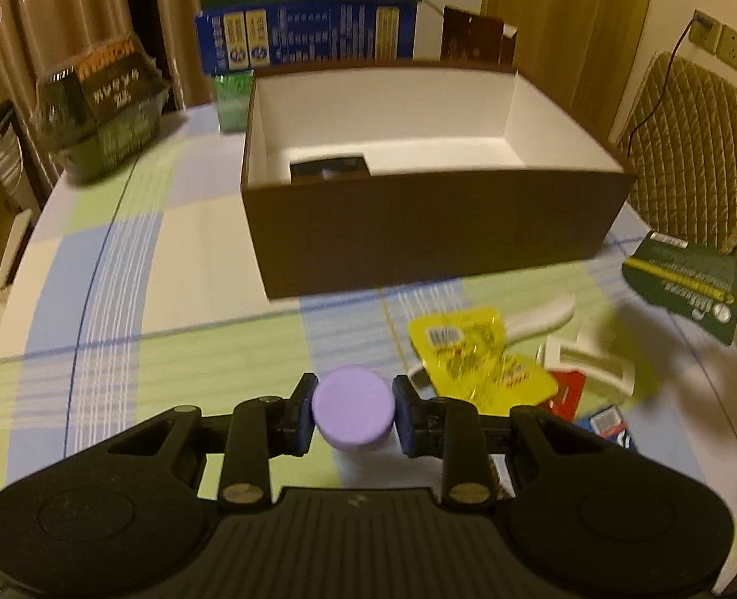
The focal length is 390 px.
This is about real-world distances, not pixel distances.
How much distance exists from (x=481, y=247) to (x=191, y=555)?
1.046 ft

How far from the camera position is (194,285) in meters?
0.340

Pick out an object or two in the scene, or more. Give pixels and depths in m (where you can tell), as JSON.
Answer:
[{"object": "yellow packet", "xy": [474, 358], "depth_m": 0.275}, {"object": "round purple cap", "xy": [354, 405], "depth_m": 0.116}, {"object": "padded chair", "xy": [697, 140]}, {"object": "open brown box", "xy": [417, 234], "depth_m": 0.298}, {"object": "dark bag", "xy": [105, 104], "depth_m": 0.371}, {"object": "white holder", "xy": [593, 364], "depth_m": 0.275}]

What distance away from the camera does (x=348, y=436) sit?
11.2cm

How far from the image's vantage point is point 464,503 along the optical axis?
6.0 cm

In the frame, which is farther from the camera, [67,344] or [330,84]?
[330,84]

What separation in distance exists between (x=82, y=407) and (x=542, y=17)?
95.4 cm

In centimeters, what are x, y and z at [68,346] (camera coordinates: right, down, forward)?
(-28.5, 4.7, 28.7)

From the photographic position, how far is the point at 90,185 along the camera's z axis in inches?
17.09

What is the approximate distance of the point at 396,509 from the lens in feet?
0.193

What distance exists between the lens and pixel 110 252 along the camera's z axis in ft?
1.184

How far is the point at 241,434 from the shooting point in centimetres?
8.0

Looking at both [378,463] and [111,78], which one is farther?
[111,78]

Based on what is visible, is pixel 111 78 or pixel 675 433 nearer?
pixel 675 433

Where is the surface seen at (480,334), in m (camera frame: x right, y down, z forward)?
(0.089, 0.028, 0.299)

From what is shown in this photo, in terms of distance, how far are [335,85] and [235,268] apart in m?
0.251

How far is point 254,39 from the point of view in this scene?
0.397 m

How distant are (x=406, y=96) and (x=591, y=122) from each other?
2.353 feet
